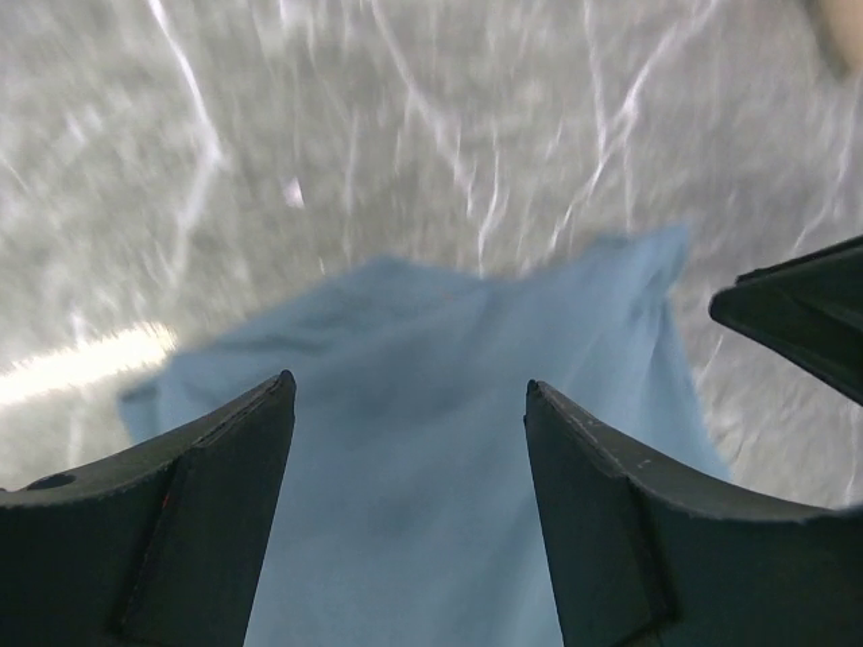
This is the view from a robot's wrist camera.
Relative to the gripper, how far over to the left or right is the teal cloth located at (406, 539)?

left 6 mm

Along the approach axis only, how far from the fingertips to the teal cloth?

6 mm

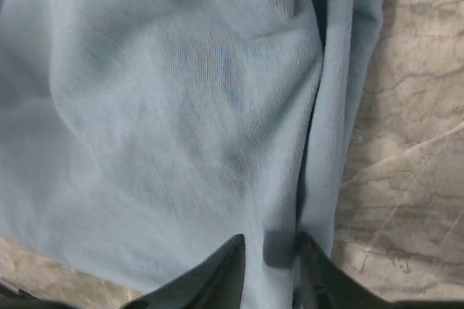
Relative to the gripper, how far over to the left or right is the cloth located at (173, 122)?

left 38 mm

Along the approach axis only, how far from the fingertips to the cloth?

28 mm

